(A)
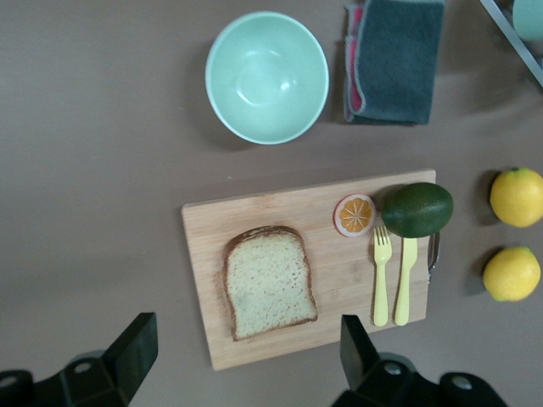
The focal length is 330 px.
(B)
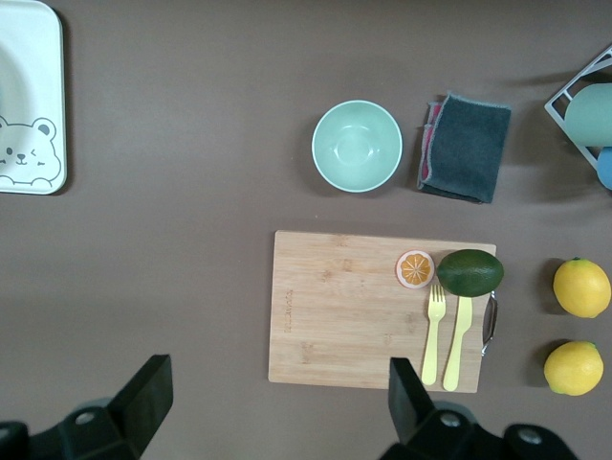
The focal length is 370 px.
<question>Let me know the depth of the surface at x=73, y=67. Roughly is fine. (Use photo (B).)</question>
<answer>About 534 millimetres.</answer>
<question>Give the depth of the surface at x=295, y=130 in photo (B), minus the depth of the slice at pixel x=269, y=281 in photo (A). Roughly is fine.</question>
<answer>128 millimetres.</answer>
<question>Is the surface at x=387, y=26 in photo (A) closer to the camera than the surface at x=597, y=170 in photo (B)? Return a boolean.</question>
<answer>True</answer>
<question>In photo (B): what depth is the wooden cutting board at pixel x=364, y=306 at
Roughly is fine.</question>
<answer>About 559 millimetres.</answer>
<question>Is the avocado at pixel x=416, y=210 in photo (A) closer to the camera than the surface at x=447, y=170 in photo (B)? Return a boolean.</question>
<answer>True</answer>
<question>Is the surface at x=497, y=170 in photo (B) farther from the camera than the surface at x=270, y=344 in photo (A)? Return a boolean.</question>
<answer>True</answer>
